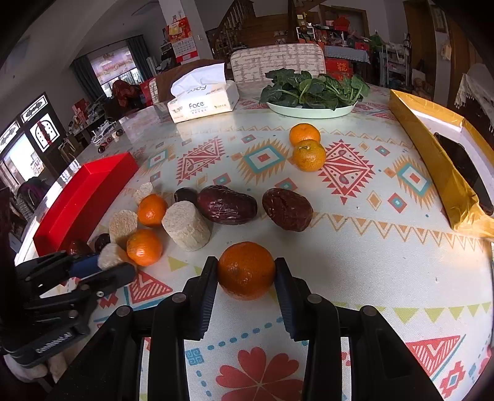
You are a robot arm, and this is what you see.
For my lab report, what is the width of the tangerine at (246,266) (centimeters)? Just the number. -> 3.4
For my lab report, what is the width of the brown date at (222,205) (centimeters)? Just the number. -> 2.9
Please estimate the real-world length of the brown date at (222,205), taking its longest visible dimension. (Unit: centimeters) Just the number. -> 4.9
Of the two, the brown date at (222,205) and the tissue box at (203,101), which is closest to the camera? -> brown date
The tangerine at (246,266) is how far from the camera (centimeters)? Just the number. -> 10.1
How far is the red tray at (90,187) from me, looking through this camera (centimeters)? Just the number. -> 30.6
